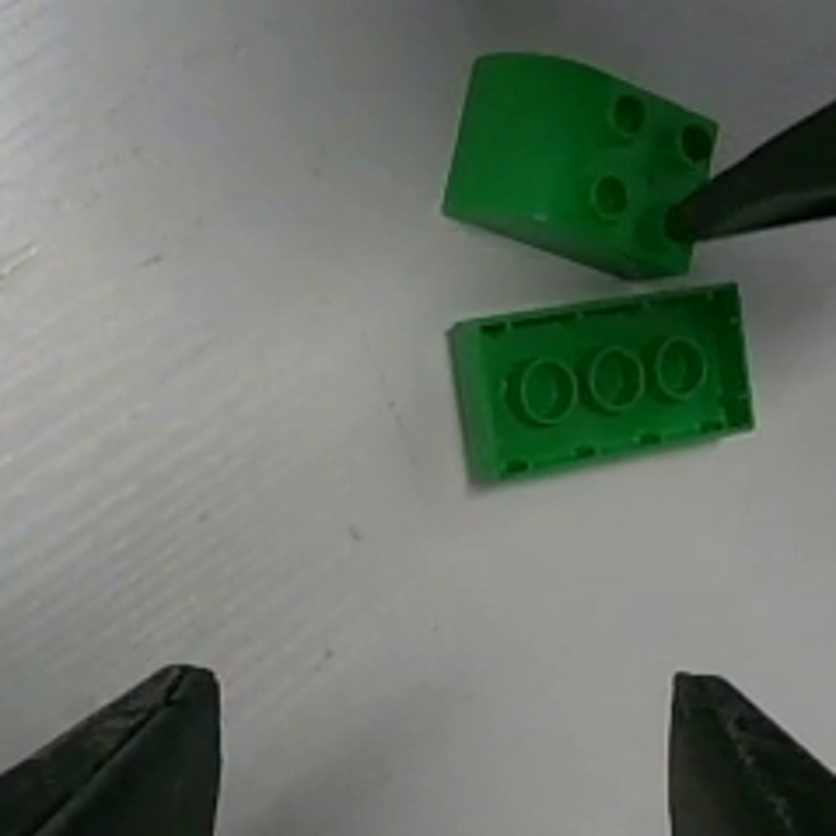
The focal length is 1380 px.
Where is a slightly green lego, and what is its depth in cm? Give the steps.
Location: (571, 166)
Edge pixels: (553, 250), (611, 78)
Span in the image = √((611 − 553)² + (250 − 78)²) = 182 px
True span ≈ 3.4 cm
Distance from the camera = focal length × true span / span in the image = 1380 × 3.4 / 182 = 25.8 cm
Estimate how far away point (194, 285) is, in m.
0.245
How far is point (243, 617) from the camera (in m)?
0.254
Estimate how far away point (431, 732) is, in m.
0.275
